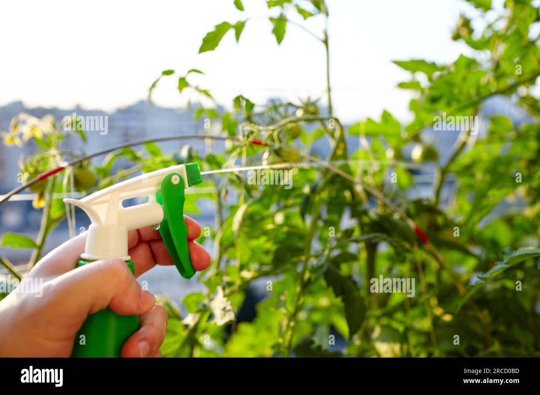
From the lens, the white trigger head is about 50.0cm away.
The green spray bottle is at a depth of 48.8cm.
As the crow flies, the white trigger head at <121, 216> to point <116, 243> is 2.3cm.
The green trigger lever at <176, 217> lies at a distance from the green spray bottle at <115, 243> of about 5.8cm.
